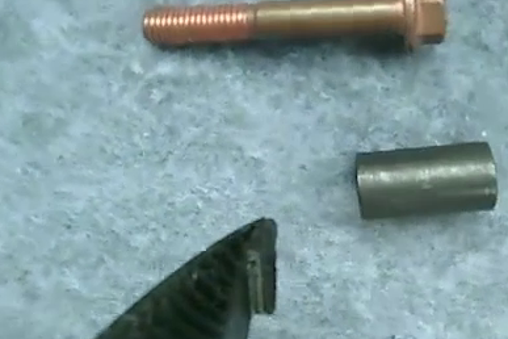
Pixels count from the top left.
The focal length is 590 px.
depth to the dark sleeve	0.14 metres.
the dark sleeve len	0.03 metres.
